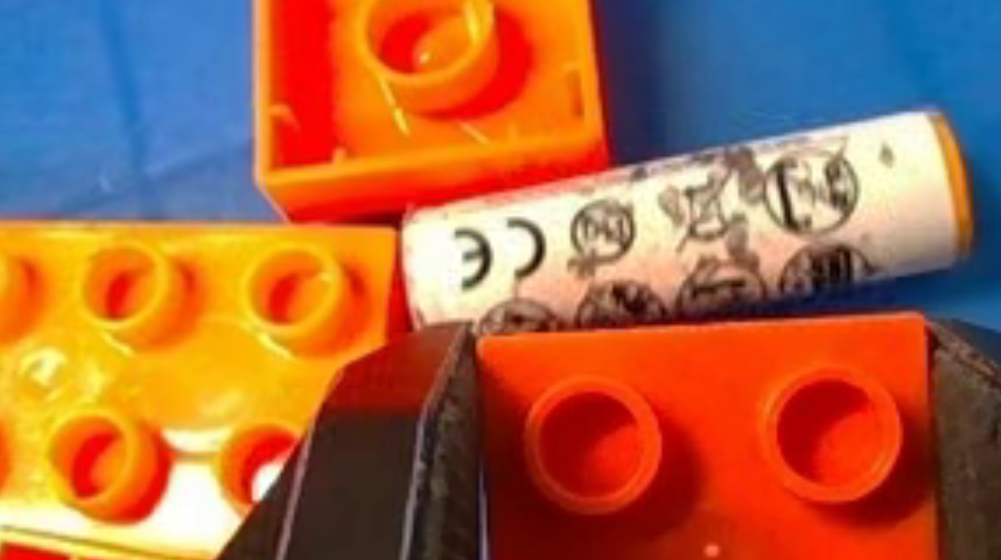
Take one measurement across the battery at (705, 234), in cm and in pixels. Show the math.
Physical size ≈ 4.9 cm
Edges: (407, 294), (963, 183)
Apparent size = √((963 - 407)² + (294 - 183)²) = 567 px
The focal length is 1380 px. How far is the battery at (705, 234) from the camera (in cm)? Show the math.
Depth = focal length × physical size / apparent size = 1380 × 4.9 / 567 = 11.9 cm
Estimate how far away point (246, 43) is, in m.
0.149
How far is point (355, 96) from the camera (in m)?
0.135
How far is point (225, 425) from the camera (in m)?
0.122
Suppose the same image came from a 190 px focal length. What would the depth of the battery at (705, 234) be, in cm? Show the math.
Depth = focal length × physical size / apparent size = 190 × 4.9 / 567 = 1.6 cm
